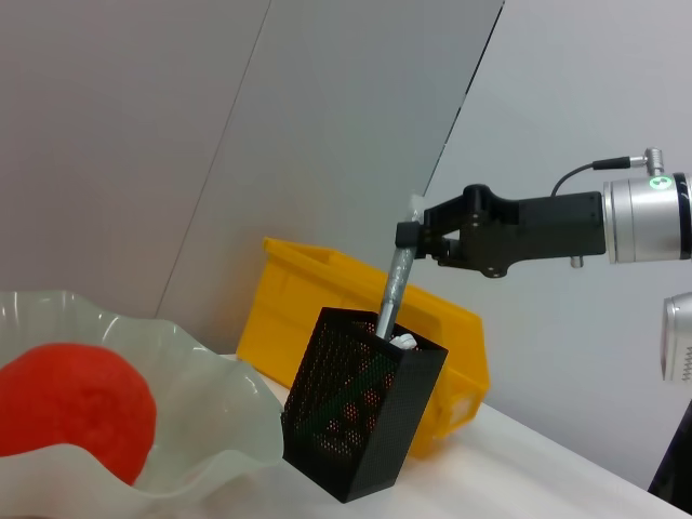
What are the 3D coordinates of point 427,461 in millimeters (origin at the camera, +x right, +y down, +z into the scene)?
(76, 170, 564)

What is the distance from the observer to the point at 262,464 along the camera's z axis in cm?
31.7

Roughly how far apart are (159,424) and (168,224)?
19.5 cm

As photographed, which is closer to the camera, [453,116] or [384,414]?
[384,414]

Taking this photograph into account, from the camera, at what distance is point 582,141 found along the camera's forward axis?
833 mm

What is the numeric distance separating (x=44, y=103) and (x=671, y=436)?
2.486 ft

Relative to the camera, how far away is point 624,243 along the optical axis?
16.68 inches

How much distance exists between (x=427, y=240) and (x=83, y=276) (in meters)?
0.263

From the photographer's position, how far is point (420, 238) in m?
0.486

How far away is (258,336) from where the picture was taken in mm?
611

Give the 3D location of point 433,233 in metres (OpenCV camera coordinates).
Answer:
(0.069, -0.021, 0.480)

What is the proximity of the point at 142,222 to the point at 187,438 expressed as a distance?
200 mm

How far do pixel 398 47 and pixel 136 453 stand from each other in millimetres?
545

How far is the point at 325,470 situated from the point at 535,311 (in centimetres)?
49.3

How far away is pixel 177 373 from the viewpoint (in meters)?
0.441

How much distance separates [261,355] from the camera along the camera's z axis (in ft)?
2.000

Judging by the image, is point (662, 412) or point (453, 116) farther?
point (453, 116)

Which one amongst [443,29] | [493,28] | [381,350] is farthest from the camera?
[493,28]

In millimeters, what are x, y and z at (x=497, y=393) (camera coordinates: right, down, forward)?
(209, 173, 867)

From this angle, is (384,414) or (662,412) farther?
(662,412)

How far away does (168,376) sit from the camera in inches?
17.33

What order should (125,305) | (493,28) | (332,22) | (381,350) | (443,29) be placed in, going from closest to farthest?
(381,350), (125,305), (332,22), (443,29), (493,28)

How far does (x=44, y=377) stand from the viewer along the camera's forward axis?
0.310 metres
